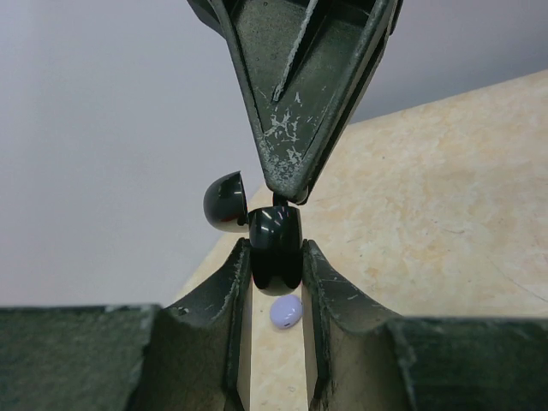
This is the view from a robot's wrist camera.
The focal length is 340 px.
Prompt: What depth does the camera see the point at column 444, row 163 at?
A) 518 mm
B) 257 mm
Response: A)

Prompt: how far behind the point at column 309, row 151, depth-wise, is the point at column 391, row 160?
A) 246 mm
B) 490 mm
Response: B)

Prompt: What is the distance between the camera and the point at column 290, row 67?
A) 118 mm
B) 259 mm
Response: A)

Prompt: Depth to the point at column 115, row 116, please.
A) 892 mm
B) 454 mm
C) 1250 mm
D) 636 mm
Response: D)

Prompt: The point at column 444, row 163 to the point at column 391, row 160, how far?
A) 106 mm
B) 50 mm
Response: A)

Prompt: If I'm looking through this camera, how far away is the point at column 526, row 283?
A) 319 mm
B) 163 mm
Response: A)

Prompt: Depth reading at the point at column 173, row 241?
A) 1289 mm
B) 709 mm
Response: B)

